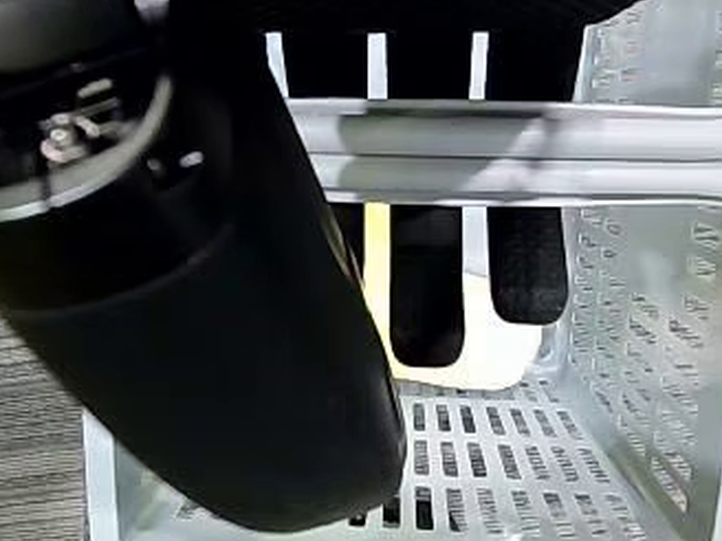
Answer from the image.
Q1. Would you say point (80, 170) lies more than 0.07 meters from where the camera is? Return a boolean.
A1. false

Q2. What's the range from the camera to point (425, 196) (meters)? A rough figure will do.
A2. 0.10 meters

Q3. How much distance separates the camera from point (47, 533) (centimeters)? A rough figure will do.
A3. 68 centimeters

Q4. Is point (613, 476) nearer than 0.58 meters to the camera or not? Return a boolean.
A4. true

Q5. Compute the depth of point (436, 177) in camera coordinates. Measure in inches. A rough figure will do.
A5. 4 inches

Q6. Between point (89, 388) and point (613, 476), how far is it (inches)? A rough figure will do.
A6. 13 inches

